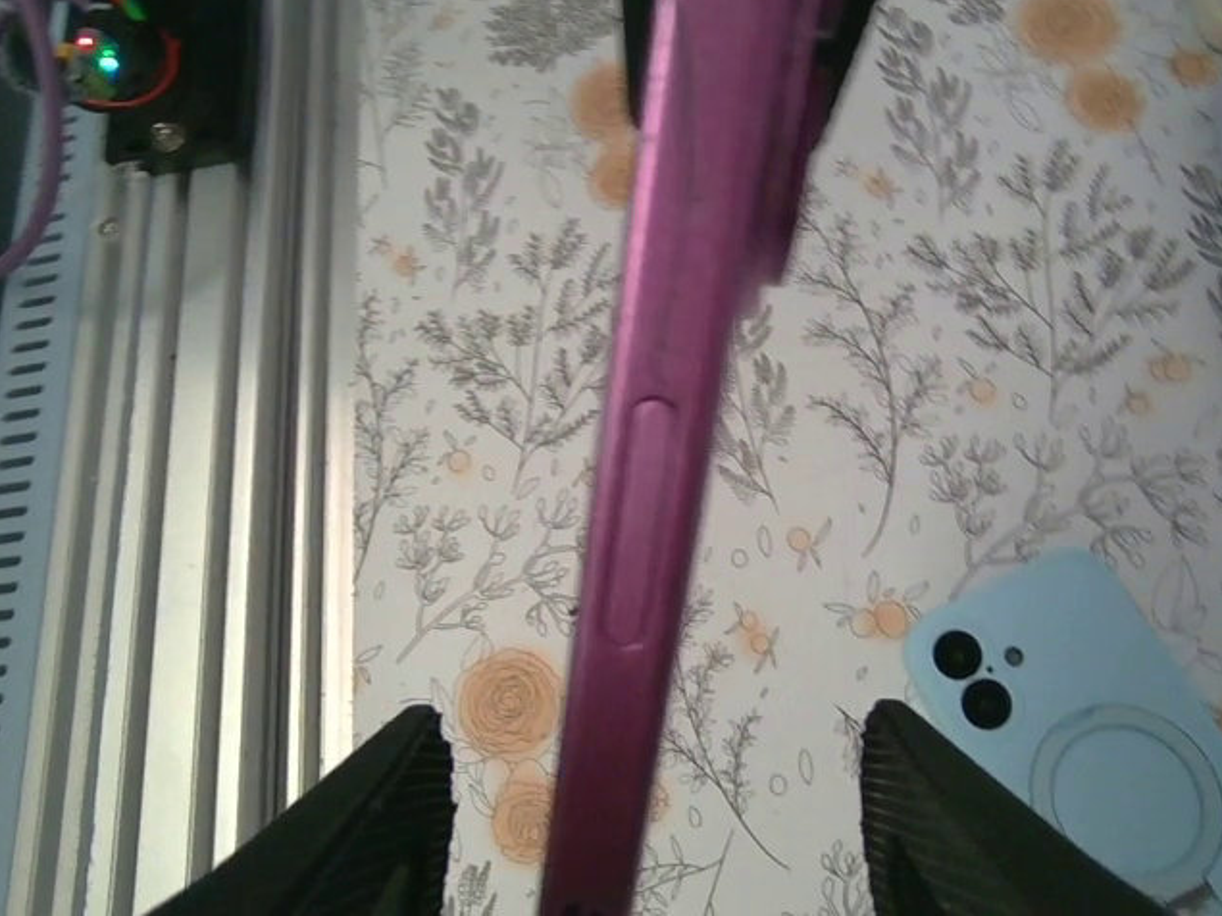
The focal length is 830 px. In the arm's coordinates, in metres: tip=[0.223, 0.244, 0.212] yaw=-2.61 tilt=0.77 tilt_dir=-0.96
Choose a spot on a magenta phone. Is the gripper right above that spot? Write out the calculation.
Magenta phone: pixel (747, 50)
Going straight down, the gripper lands at: (663, 755)
Offset right in the picture ≈ 0.012 m
Offset up in the picture ≈ 0.040 m
Picture right, in the arm's axes = (cos(yaw), sin(yaw)) = (cos(-2.61), sin(-2.61)) = (-0.862, -0.507)
Picture up, in the arm's axes = (-sin(yaw), cos(yaw)) = (0.507, -0.862)
Move = offset right · picture right + offset up · picture up = 0.012 · (-0.862, -0.507) + 0.040 · (0.507, -0.862) = (0.010, -0.041) m
New position = tip + move = (0.223, 0.244) + (0.010, -0.041) = (0.233, 0.203) m
Distance to move = √(0.010² + (-0.041)²) = 0.042 m
Lined up (within 0.02 m)? 0.042 ≥ 0.02, so no
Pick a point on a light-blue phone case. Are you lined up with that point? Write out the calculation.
Light-blue phone case: pixel (1109, 751)
Going straight down, the gripper lands at: (663, 755)
Offset right in the picture ≈ 0.124 m
Offset up in the picture ≈ -0.002 m
Picture right, in the arm's axes = (cos(yaw), sin(yaw)) = (cos(-2.61), sin(-2.61)) = (-0.862, -0.507)
Picture up, in the arm's axes = (-sin(yaw), cos(yaw)) = (0.507, -0.862)
Move = offset right · picture right + offset up · picture up = 0.124 · (-0.862, -0.507) + (-0.002) · (0.507, -0.862) = (-0.108, -0.061) m
New position = tip + move = (0.223, 0.244) + (-0.108, -0.061) = (0.115, 0.183) m
Distance to move = √((-0.108)² + (-0.061)²) = 0.124 m
Lined up (within 0.02 m)? 0.124 ≥ 0.02, so no
